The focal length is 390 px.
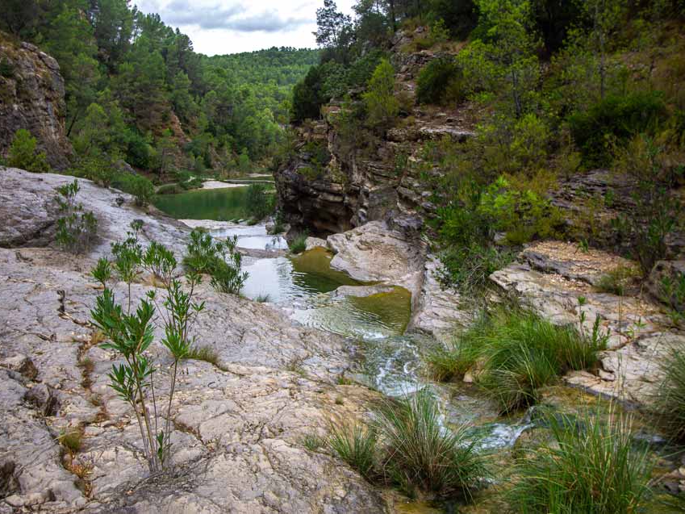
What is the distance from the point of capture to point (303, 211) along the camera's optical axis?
27.1 meters

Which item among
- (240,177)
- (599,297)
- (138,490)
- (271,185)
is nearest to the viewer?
(138,490)

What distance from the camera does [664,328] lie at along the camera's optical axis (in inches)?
197

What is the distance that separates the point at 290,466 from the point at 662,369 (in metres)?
3.31

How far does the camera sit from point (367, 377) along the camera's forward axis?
22.0 ft

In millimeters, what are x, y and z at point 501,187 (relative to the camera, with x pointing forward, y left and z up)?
(9683, -3840, 1681)

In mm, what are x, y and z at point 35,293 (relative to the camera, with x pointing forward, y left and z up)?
(6749, 5432, -642)

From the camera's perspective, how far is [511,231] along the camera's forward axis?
993 cm

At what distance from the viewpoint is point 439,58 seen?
20010 millimetres

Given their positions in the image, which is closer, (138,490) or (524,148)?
(138,490)

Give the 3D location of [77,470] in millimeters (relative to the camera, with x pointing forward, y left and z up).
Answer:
(2844, 1963, -1585)

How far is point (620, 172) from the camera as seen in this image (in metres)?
8.68

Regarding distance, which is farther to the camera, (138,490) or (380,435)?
(380,435)

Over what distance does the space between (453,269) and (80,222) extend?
41.0ft

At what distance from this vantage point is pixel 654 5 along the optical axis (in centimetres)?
1147

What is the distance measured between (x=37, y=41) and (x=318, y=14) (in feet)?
92.3

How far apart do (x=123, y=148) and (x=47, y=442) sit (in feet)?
195

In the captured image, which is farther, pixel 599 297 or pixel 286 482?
pixel 599 297

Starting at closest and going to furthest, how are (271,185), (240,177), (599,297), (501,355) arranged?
(501,355)
(599,297)
(271,185)
(240,177)

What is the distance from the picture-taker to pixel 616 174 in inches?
356

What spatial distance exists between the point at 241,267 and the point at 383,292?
673 centimetres

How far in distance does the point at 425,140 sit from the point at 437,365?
13.9 meters

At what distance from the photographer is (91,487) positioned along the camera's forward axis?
267 cm
